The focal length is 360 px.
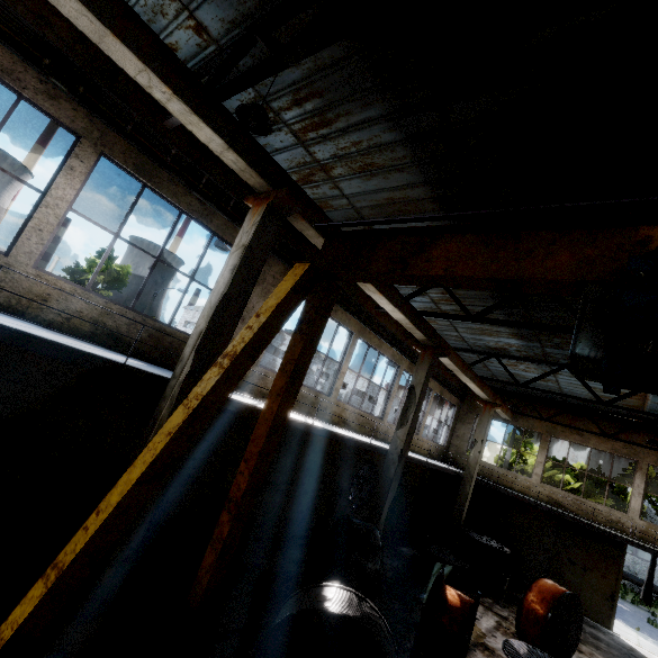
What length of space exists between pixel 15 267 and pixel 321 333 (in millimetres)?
5580

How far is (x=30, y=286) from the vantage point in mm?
6593

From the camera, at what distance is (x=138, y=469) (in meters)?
4.54

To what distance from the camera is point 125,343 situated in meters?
7.90

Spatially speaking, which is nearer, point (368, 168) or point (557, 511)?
point (368, 168)

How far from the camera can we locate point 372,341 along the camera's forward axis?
14863mm

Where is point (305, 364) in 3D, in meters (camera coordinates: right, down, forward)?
(-0.37, 0.58, 5.76)

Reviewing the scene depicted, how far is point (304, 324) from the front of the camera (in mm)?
5651

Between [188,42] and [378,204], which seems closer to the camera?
[188,42]

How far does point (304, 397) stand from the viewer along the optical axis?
12289 millimetres

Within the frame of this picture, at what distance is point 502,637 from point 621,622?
15070 mm

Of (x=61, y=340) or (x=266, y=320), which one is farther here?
(x=61, y=340)

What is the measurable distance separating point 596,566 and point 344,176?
21135mm

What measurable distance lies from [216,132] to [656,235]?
5674 mm

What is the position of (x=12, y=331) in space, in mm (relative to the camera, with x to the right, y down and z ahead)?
(-3990, 31, 4575)

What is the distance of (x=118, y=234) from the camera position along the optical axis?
24.9 ft

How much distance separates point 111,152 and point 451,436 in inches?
875

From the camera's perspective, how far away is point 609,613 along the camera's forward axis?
1616 centimetres

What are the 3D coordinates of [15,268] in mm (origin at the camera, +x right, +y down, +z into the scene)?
(-5539, -1070, 6399)

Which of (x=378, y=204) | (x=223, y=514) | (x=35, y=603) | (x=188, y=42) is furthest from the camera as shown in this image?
(x=378, y=204)

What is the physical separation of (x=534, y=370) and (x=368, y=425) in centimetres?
831

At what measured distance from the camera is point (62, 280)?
6.98m

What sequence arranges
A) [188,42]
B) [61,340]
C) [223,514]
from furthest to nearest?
[188,42], [223,514], [61,340]
